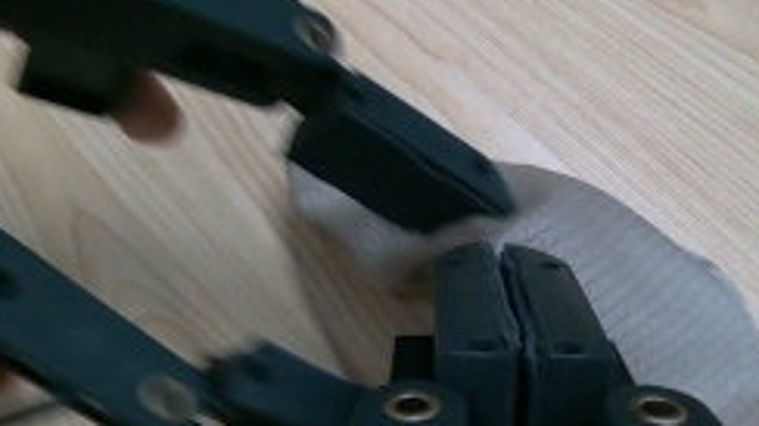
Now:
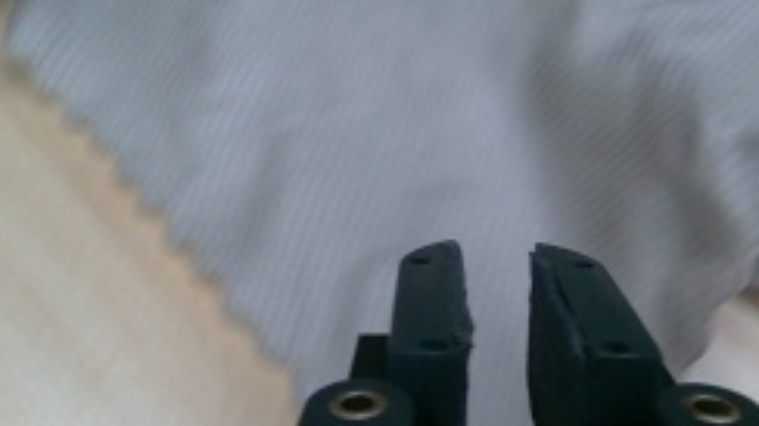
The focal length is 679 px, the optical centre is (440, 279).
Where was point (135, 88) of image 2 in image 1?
hidden
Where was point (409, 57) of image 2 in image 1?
hidden
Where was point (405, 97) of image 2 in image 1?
out of view
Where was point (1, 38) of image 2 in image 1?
hidden
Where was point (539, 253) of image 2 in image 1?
on the gripper
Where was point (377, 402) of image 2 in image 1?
on the gripper
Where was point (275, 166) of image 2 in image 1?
out of view
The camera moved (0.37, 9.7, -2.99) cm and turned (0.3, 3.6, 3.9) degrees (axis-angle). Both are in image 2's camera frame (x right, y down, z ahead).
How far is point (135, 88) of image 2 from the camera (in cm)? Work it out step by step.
In image 1: hidden, so can't triangulate
Estimated depth ≈ 20.0 cm
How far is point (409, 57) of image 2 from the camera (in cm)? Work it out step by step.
In image 1: hidden, so can't triangulate
Estimated depth ≈ 20.8 cm
